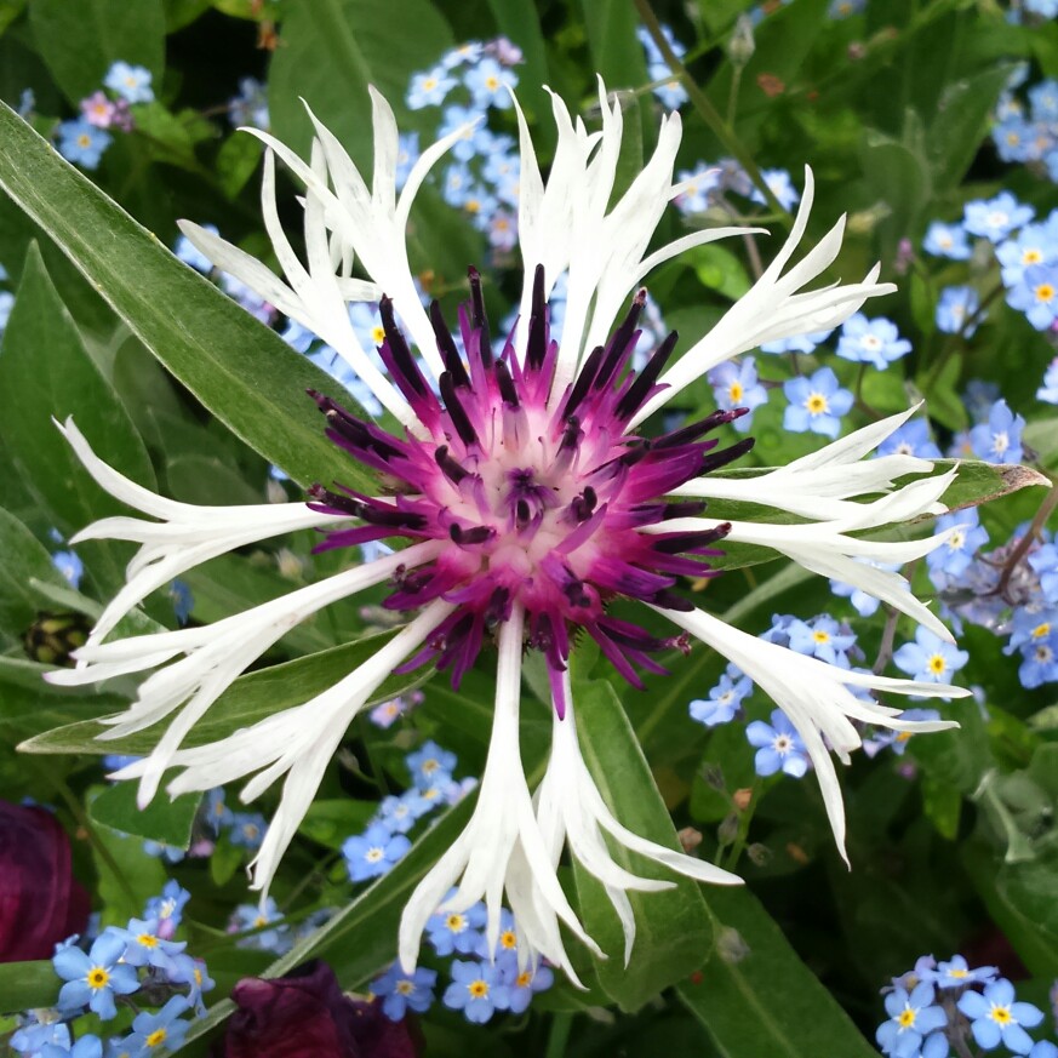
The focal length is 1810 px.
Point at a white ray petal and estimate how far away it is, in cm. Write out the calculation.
Location: (497, 839)
Edge pixels: (490, 948), (515, 606)
Size in pixels = √((515 − 490)² + (948 − 606)²) = 343 px
Actual size ≈ 2.1 cm
Depth = focal length × actual size / size in pixels = 1810 × 2.1 / 343 = 11.1 cm
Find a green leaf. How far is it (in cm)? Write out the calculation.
Location: (238, 701)
Edge pixels: (23, 751), (419, 675)
Size in pixels = √((419 − 23)² + (751 − 675)²) = 403 px
Actual size ≈ 2.6 cm
Depth = focal length × actual size / size in pixels = 1810 × 2.6 / 403 = 11.7 cm
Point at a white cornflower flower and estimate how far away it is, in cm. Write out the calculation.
Location: (515, 515)
Edge pixels: (261, 886), (806, 173)
Size in pixels = √((806 − 261)² + (886 − 173)²) = 897 px
Actual size ≈ 5.9 cm
Depth = focal length × actual size / size in pixels = 1810 × 5.9 / 897 = 11.9 cm
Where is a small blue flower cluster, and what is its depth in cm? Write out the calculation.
Location: (833, 653)
Edge pixels: (695, 719), (964, 651)
Size in pixels = √((964 − 695)² + (719 − 651)²) = 277 px
Actual size ≈ 2.0 cm
Depth = focal length × actual size / size in pixels = 1810 × 2.0 / 277 = 13.1 cm
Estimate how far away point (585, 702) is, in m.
0.13
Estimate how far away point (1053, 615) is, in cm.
13.3
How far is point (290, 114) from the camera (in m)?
0.17
